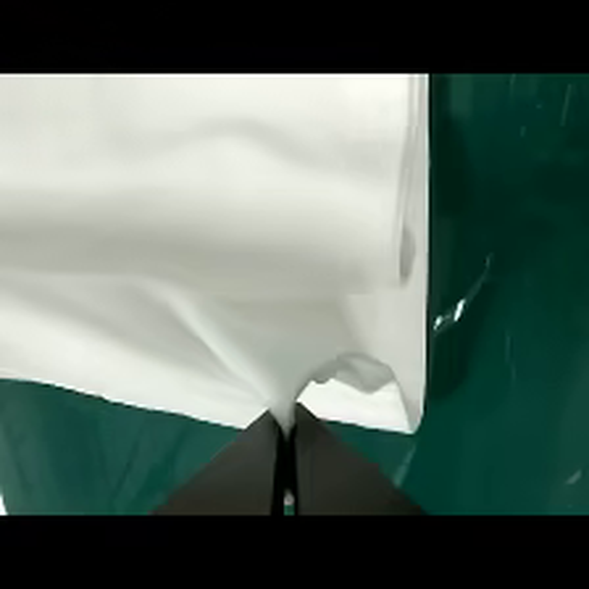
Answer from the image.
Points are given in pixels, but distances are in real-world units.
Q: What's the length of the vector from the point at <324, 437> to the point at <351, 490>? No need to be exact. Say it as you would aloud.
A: three centimetres
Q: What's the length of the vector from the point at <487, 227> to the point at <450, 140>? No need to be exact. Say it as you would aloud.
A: four centimetres
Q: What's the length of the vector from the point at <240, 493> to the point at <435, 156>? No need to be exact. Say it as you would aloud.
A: seventeen centimetres
